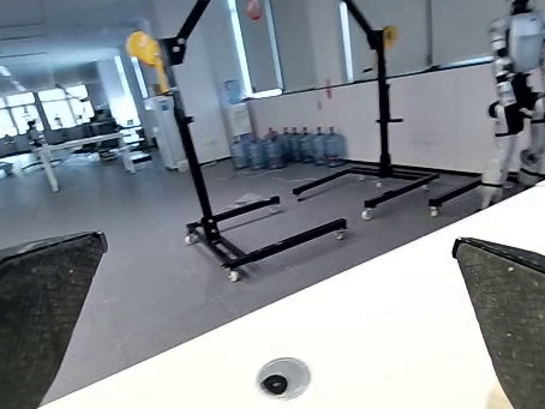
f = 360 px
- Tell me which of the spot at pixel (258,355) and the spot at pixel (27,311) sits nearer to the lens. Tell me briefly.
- The spot at pixel (27,311), by the look of it.
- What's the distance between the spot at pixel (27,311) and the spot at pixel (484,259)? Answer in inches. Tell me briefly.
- I'd say 3.7 inches.
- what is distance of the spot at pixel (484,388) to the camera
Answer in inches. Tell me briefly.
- Estimated at 12.7 inches.
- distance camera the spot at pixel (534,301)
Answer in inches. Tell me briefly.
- 2.5 inches, roughly.
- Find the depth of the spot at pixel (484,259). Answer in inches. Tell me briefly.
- 3.2 inches, roughly.
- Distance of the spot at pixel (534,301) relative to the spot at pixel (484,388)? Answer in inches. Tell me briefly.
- It comes to 13.1 inches.
